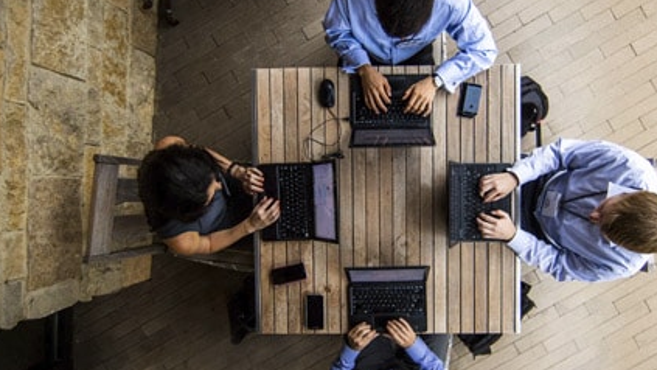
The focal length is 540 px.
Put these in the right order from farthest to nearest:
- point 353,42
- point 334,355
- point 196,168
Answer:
point 334,355 > point 353,42 > point 196,168

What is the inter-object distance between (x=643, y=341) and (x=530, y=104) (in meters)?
1.76

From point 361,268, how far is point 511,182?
0.78 m

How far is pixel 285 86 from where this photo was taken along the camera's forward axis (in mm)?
2552

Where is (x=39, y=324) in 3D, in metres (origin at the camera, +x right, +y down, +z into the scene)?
(-1.75, 0.85, 3.44)

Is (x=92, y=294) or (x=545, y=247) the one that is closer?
(x=545, y=247)

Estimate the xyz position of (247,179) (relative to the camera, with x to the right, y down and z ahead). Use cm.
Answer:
(-36, -2, 250)

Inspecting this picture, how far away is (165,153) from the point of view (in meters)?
2.19

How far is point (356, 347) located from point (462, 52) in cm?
146

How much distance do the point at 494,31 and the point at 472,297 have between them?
1790mm

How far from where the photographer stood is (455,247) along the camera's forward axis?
8.11 feet

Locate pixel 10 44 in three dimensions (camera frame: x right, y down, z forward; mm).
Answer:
(-1333, -588, 2449)

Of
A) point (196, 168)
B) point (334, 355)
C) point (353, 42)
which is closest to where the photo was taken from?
point (196, 168)

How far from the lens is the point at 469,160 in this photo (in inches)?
96.6

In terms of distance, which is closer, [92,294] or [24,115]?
[24,115]

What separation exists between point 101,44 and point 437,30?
1.83 m

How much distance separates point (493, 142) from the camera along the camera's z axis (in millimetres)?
2444

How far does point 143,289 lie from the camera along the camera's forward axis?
11.9 ft

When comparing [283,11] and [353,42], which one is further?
[283,11]

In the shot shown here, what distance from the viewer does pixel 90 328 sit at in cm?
365

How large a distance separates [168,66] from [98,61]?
0.60 m

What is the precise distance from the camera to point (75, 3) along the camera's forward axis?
2891 millimetres

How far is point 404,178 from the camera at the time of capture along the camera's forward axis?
8.16ft
